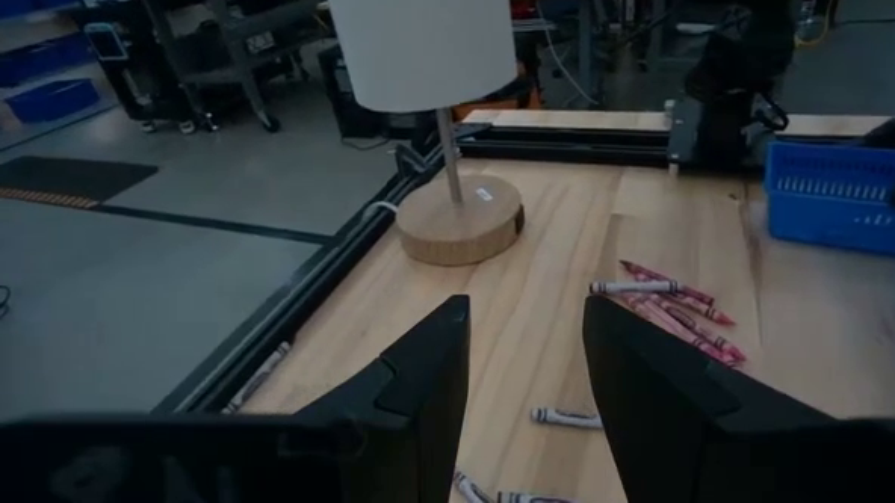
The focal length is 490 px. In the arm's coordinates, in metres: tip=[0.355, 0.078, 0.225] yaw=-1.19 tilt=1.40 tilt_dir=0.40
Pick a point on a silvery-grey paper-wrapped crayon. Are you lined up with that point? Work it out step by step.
Silvery-grey paper-wrapped crayon: pixel (546, 414)
Going straight down, the gripper lands: below the picture
Gap right in the picture ≈ 0.008 m
Gap up in the picture ≈ 0.151 m
Picture right, in the arm's axes = (cos(yaw), sin(yaw)) = (cos(-1.19), sin(-1.19)) = (0.372, -0.928)
Picture up, in the arm's axes = (-sin(yaw), cos(yaw)) = (0.928, 0.372)
Move = gap right * picture right + gap up * picture up = 0.008 * (0.372, -0.928) + 0.151 * (0.928, 0.372) = (0.143, 0.049) m
Target = tip + move = (0.355, 0.078) + (0.143, 0.049) = (0.498, 0.127) m
Distance to move = sqrt(0.143^2 + 0.049^2) = 0.151 m
Lined up (within 0.02 m)? 0.151 >= 0.02, so no
